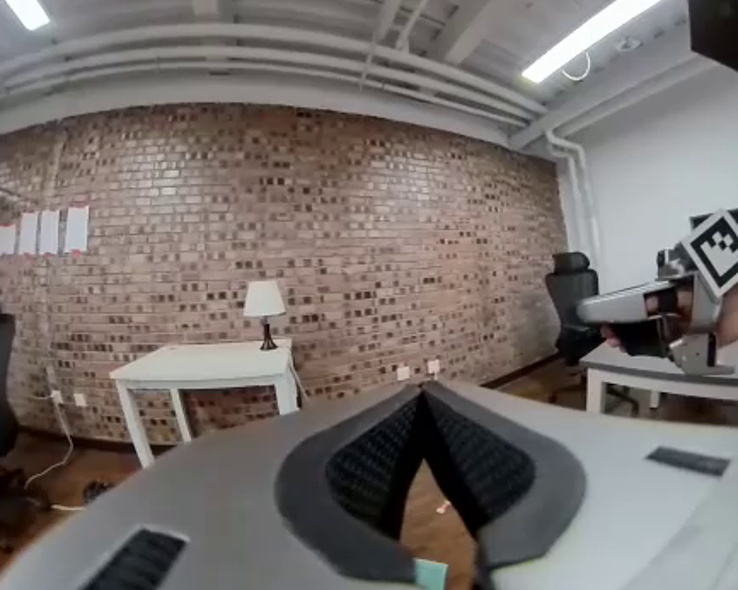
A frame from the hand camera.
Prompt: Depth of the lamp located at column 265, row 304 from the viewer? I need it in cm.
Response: 127.1 centimetres or so.

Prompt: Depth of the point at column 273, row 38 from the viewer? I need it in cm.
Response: 102.0 centimetres or so.

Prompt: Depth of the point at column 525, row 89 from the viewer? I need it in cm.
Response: 173.7 centimetres or so.

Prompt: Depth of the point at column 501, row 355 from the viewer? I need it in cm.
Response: 206.9 centimetres or so.

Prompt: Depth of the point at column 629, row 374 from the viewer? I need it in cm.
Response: 52.7 centimetres or so.

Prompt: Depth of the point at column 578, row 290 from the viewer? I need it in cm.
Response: 152.8 centimetres or so.

